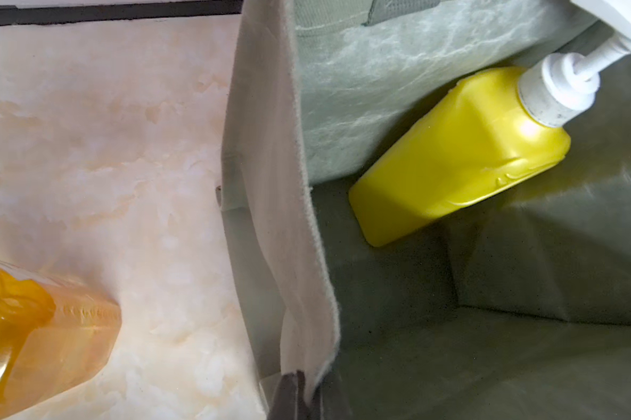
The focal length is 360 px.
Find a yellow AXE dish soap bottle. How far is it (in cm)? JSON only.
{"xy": [491, 136], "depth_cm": 21.2}
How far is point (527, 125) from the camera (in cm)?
20.5
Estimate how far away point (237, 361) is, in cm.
33.3
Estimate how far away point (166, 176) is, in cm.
36.7
